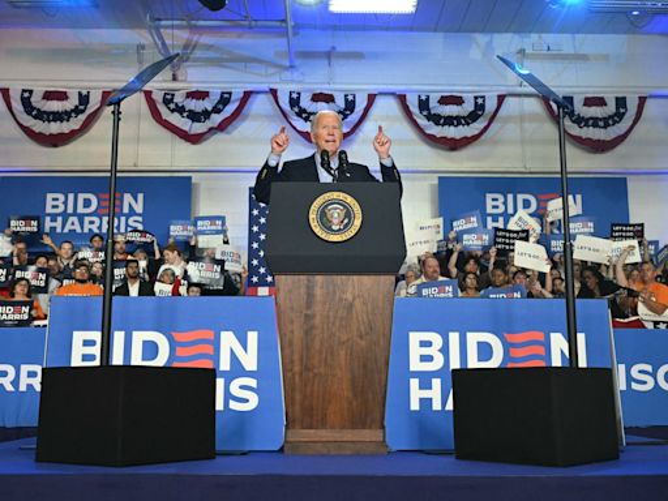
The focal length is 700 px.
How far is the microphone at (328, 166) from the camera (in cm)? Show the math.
Edge pixels: (321, 151), (333, 182)
Actual size across the line of sight ≈ 12.7 cm
Size in the image = sqrt((333 - 321)^2 + (182 - 151)^2) = 33 px
Distance = focal length * actual size / size in the image = 700 * 12.7 / 33 = 269.4 cm
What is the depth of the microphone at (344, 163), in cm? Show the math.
Edge pixels: (342, 149), (344, 177)
Actual size across the line of sight ≈ 10.1 cm
Size in the image = sqrt((344 - 342)^2 + (177 - 149)^2) = 28 px
Distance = focal length * actual size / size in the image = 700 * 10.1 / 28 = 252.5 cm
